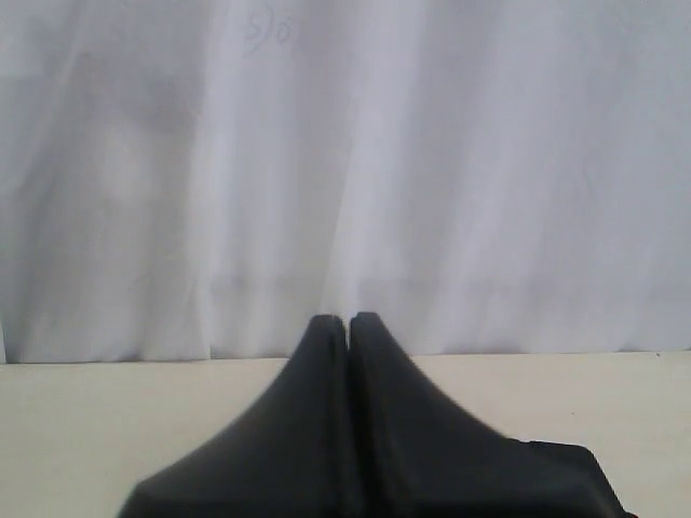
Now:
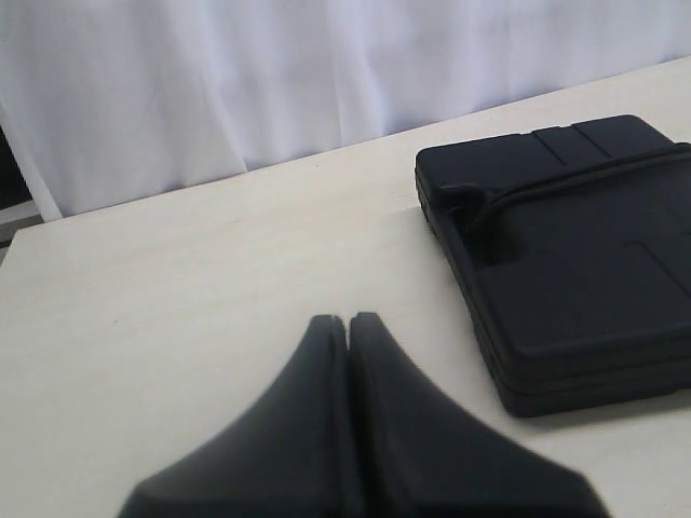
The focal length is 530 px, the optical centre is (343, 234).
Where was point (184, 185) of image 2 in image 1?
[142, 359]
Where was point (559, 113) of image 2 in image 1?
[520, 386]
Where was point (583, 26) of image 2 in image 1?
[556, 306]
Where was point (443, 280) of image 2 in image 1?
out of view
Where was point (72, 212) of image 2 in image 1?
[19, 360]
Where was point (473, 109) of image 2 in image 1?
[441, 352]
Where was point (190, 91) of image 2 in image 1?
[181, 279]
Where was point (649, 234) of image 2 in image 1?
out of view
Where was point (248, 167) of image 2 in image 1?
[212, 356]
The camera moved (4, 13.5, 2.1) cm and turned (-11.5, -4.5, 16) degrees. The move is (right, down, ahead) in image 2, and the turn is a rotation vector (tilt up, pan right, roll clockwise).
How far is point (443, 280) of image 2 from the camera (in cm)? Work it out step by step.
In image 1: out of view, so can't triangulate
Estimated depth ≈ 43.9 cm
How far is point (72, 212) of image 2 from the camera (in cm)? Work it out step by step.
In image 1: (19, 360)
Lens distortion: small
Corrected for the turn = (19, 360) rotated by (11.5, 4.5, -16) degrees = (114, 321)
Disparity in y = 321 - 212 = 109 px
Pixels from centre = 321 - 234 = 87 px
Depth = (focal length · move down - pixels from centre · move ahead) / disparity = (530 · 13.5 - 87 · 2.1) / 109 = (7155 - 182.7) / 109 = 6972.3 / 109 = 64.0 cm
